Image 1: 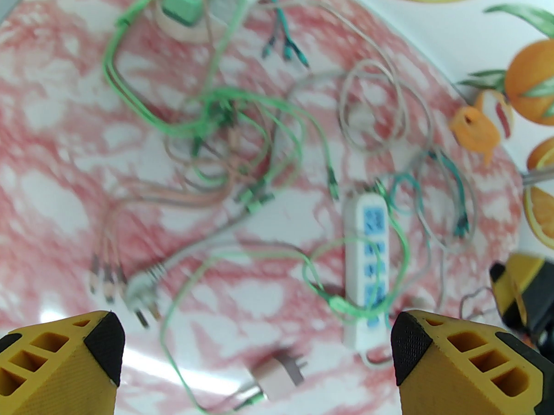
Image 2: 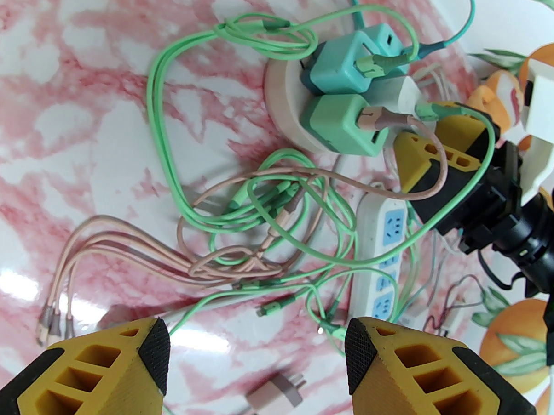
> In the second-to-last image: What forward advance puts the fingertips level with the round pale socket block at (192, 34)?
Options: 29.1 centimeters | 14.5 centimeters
29.1 centimeters
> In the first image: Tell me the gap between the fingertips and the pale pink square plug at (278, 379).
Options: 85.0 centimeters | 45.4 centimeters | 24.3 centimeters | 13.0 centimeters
24.3 centimeters
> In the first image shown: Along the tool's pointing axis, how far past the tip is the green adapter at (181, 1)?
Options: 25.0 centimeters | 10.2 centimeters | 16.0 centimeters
25.0 centimeters
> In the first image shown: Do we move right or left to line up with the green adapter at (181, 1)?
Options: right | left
left
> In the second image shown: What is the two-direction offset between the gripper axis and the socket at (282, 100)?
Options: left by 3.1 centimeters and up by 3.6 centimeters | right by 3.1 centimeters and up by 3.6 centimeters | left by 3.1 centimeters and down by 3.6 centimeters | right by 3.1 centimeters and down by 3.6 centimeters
right by 3.1 centimeters and up by 3.6 centimeters
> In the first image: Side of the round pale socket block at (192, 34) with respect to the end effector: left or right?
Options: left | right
left
